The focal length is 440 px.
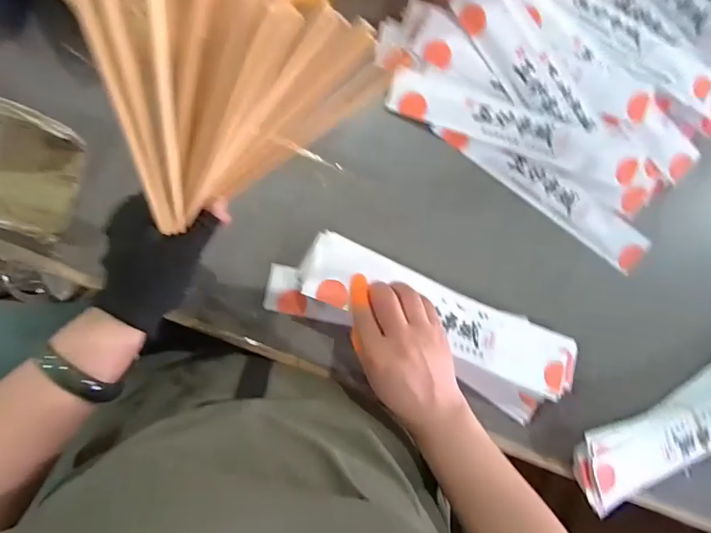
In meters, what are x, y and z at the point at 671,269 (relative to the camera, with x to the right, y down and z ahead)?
(0.412, 0.005, 0.588)

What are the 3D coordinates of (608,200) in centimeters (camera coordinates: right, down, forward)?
(28.0, -7.3, 49.6)

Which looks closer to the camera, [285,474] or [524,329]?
[285,474]

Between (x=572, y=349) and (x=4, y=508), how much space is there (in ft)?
1.620

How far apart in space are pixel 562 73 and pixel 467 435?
1.257ft

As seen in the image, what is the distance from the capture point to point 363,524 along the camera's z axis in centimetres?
26.1

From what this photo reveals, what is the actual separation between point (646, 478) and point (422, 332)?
0.297 metres

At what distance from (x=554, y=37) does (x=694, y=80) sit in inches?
7.03

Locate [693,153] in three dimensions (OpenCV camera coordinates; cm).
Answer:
(38.2, -12.8, 51.2)

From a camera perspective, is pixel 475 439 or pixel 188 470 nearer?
pixel 188 470

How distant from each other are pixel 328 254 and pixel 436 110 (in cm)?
19.8

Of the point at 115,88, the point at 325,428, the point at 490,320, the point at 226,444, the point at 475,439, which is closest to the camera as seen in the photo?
the point at 115,88

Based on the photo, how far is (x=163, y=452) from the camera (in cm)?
28.3

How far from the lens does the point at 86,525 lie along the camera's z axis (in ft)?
0.780

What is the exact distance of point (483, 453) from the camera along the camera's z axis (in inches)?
15.11

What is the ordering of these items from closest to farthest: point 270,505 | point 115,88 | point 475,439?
1. point 115,88
2. point 270,505
3. point 475,439

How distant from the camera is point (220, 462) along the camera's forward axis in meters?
0.272

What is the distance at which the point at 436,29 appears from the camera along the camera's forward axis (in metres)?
0.462

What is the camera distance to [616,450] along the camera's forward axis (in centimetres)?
47.7

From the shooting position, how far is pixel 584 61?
18.85 inches

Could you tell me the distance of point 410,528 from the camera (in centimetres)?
28.2

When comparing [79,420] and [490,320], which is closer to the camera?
[79,420]

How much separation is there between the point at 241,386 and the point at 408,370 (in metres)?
0.143
